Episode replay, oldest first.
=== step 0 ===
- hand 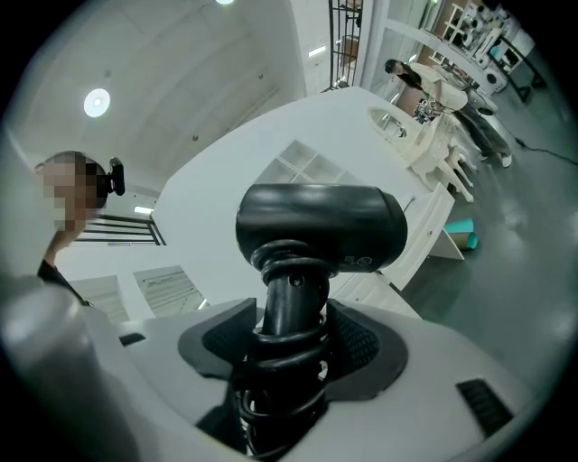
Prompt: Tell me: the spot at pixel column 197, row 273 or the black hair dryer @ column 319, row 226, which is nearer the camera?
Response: The black hair dryer @ column 319, row 226.

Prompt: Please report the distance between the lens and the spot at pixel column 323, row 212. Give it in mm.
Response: Around 90 mm.

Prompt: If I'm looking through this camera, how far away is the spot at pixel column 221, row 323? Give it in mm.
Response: Around 60 mm.

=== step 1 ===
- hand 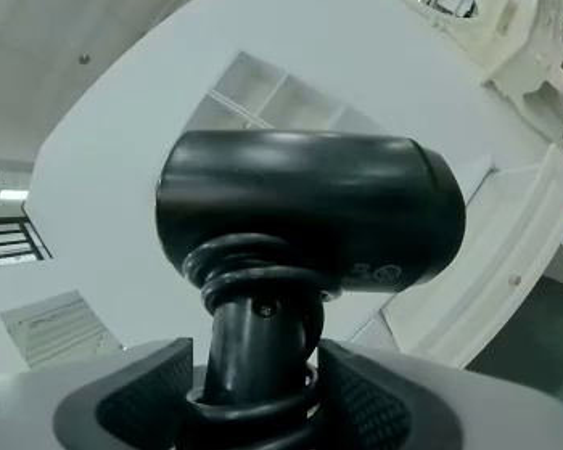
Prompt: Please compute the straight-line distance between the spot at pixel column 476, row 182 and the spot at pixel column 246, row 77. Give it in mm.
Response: Around 1238 mm.

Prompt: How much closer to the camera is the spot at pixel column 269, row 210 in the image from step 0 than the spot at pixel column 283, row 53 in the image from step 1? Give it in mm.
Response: 1132 mm.

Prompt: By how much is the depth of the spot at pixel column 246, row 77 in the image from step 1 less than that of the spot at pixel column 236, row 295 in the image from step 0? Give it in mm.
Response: 271 mm.

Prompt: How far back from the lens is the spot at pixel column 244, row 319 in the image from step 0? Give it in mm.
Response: Around 82 mm.

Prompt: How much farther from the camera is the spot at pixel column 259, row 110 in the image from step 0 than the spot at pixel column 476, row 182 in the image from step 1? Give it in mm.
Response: 3412 mm.

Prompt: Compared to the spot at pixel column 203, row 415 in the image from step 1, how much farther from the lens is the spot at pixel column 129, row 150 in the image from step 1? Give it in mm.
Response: Around 1416 mm.

